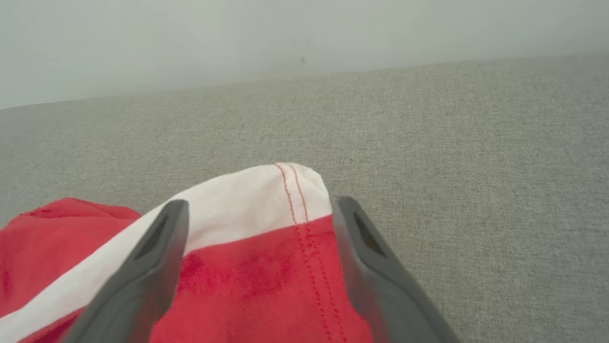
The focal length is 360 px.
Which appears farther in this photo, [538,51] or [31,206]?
[538,51]

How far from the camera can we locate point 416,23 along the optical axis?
1.489 feet

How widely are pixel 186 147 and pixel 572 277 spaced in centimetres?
21.2

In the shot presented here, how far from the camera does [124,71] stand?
61.1 cm

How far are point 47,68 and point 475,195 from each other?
2.460 feet

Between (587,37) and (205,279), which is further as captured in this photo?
(587,37)

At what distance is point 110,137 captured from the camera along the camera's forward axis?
0.855 ft

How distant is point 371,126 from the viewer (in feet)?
0.732

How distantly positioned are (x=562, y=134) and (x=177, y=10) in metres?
0.486

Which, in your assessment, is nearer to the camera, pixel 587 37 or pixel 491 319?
pixel 491 319

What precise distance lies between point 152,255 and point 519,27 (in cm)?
48.0

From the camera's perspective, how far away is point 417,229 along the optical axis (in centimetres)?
16.8

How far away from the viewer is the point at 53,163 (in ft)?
0.818

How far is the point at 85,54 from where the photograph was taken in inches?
23.60

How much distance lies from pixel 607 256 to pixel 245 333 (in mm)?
149

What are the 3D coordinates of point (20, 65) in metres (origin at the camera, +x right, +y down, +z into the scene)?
(-0.537, -0.203, 0.650)

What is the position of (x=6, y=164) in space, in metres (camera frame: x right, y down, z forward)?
(-0.231, -0.006, 0.260)

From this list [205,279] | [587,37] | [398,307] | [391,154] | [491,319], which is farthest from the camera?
[587,37]

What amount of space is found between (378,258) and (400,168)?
0.379ft

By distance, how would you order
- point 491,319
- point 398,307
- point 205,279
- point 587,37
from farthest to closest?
point 587,37 → point 205,279 → point 491,319 → point 398,307

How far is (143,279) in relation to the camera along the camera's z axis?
0.076 meters

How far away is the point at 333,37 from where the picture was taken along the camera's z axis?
490 mm

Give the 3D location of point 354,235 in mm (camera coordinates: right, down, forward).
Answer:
(13, 17, 93)
